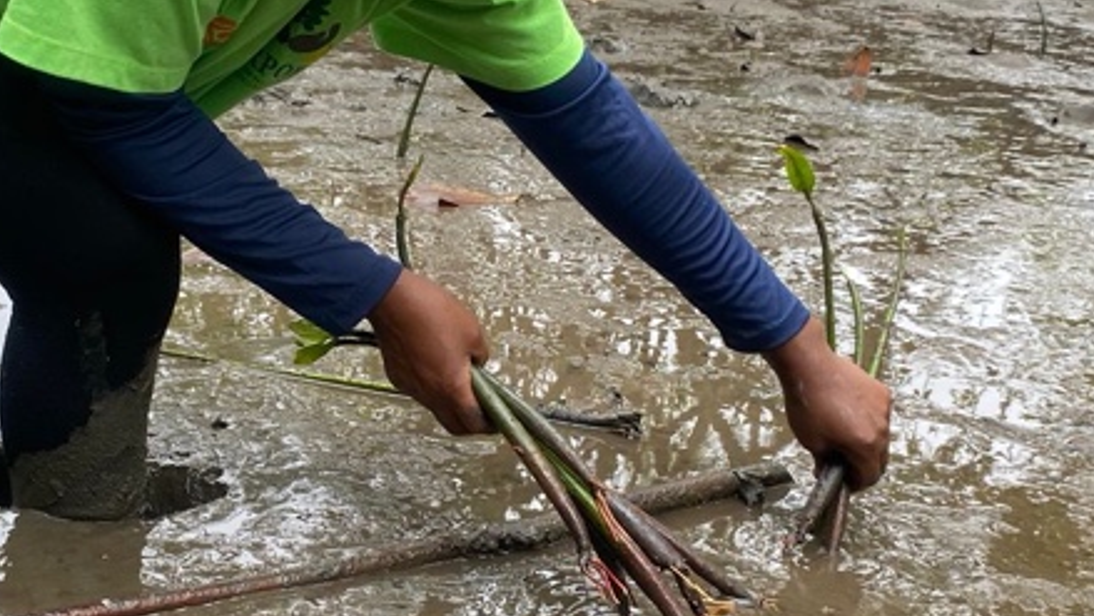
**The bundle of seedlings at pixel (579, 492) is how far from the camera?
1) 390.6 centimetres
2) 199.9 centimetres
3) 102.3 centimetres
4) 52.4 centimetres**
2

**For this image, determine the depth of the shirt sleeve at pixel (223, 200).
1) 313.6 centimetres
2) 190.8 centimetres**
2

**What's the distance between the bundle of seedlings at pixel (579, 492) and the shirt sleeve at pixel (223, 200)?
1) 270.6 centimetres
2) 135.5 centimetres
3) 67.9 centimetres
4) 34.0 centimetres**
4

